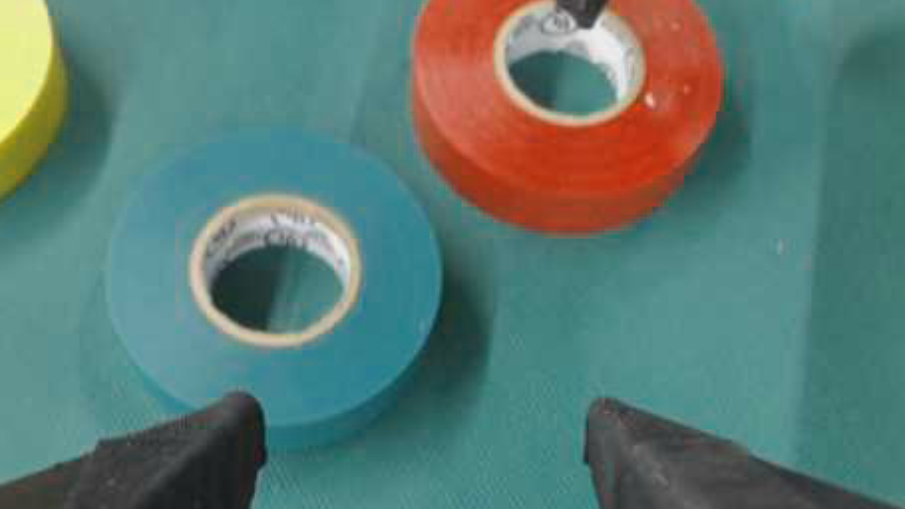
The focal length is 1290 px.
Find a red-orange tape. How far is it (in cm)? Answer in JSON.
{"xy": [538, 168], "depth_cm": 29.2}
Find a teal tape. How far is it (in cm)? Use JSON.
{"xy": [237, 195], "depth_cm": 28.3}
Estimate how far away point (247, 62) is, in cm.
31.9
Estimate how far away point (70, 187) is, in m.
0.301
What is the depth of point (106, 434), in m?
0.279
